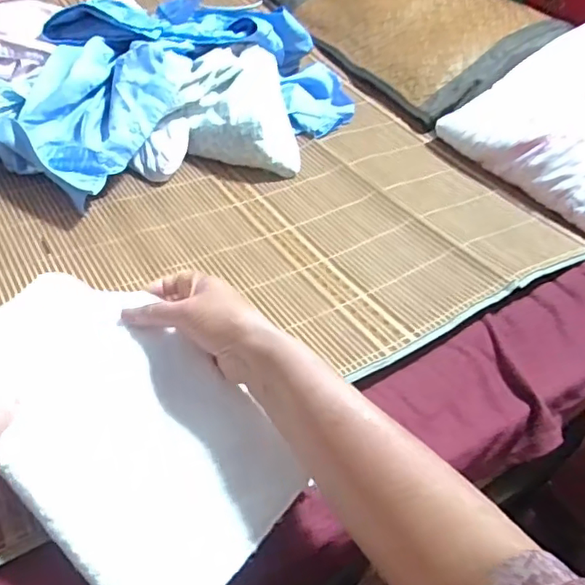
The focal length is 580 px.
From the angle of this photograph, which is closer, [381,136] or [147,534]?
[147,534]

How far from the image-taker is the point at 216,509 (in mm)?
431

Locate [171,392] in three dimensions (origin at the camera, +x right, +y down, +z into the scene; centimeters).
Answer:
(-9.7, 8.0, 46.1)

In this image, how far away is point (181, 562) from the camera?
1.329 feet

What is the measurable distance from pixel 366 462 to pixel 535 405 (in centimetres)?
26.7

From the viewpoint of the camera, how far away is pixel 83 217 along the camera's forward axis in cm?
67.4

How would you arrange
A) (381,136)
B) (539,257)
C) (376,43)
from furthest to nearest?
(376,43), (381,136), (539,257)

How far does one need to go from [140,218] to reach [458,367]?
398 millimetres

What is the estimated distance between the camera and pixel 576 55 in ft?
2.858

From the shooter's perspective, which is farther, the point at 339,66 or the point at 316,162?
the point at 339,66

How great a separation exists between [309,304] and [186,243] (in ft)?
0.546

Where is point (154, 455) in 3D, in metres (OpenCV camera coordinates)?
(-0.106, 0.124, 0.438)

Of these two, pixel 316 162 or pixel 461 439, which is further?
pixel 316 162

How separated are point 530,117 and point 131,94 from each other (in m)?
0.529

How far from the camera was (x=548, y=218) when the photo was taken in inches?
30.31

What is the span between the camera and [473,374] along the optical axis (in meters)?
0.583

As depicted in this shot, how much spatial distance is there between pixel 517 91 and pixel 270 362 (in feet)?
2.117

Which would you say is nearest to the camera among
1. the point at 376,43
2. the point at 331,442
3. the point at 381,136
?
the point at 331,442

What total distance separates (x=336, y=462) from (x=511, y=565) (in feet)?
0.387

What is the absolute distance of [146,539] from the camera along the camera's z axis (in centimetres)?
40.4

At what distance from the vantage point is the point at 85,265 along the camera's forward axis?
62.3 cm

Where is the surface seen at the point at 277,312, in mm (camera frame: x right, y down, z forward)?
(-16, 21, 610)

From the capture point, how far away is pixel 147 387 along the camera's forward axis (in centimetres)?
45.8
